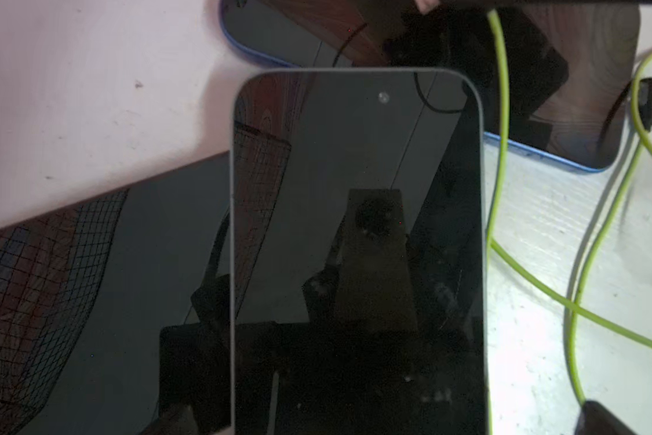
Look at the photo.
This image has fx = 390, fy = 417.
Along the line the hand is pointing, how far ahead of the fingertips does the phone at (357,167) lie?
5.3 centimetres.
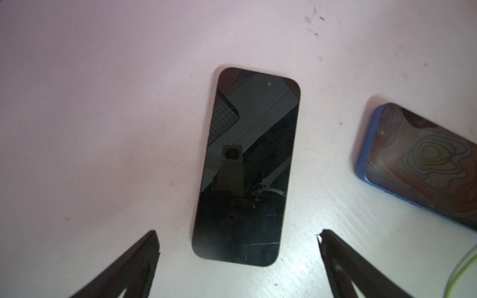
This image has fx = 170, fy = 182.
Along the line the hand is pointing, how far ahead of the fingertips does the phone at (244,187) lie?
4.7 centimetres.
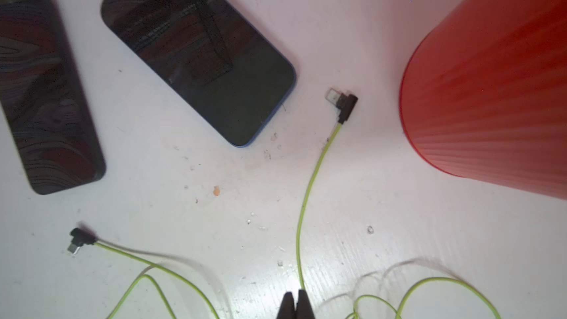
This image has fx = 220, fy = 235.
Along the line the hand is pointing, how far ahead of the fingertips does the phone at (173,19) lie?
13.8 centimetres.
